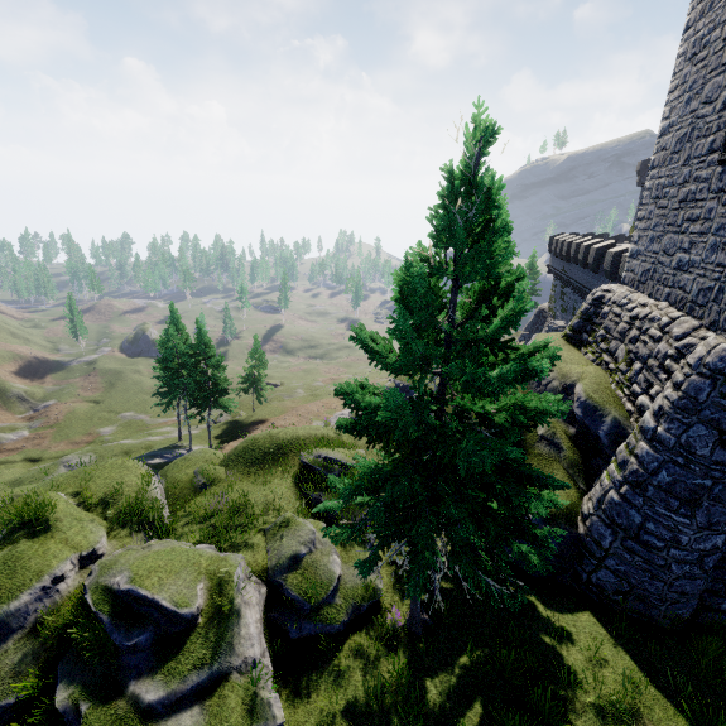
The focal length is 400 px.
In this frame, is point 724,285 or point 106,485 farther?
point 106,485

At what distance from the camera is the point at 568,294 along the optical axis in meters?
38.3

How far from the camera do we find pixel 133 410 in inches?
2436

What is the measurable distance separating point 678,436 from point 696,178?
29.7ft

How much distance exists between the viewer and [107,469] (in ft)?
54.5

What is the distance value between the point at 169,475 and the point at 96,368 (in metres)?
68.6

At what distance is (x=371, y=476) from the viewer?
8.25 meters

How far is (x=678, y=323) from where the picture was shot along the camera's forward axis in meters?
13.2

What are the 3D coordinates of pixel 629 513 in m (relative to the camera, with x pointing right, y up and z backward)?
(7.59, -4.25, -11.77)

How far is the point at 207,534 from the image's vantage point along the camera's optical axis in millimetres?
13732

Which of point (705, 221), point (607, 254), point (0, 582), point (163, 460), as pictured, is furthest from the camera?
point (163, 460)

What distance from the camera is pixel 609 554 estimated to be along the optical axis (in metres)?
12.1

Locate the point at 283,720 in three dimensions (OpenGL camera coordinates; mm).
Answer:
(-1718, -7666, -9018)

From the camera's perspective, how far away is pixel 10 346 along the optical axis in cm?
7533

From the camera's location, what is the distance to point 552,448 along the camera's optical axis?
15.7 metres

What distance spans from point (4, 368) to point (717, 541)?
300 feet

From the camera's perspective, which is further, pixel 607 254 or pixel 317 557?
pixel 607 254

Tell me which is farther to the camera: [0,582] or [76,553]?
[76,553]

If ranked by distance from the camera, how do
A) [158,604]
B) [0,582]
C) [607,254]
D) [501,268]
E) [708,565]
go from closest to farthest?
1. [501,268]
2. [158,604]
3. [0,582]
4. [708,565]
5. [607,254]

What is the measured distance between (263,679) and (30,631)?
5871mm

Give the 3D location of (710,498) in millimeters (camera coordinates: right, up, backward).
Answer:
(8999, -3470, -10705)

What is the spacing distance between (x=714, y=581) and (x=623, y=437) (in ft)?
14.2

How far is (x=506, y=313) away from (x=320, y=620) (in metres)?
9.58
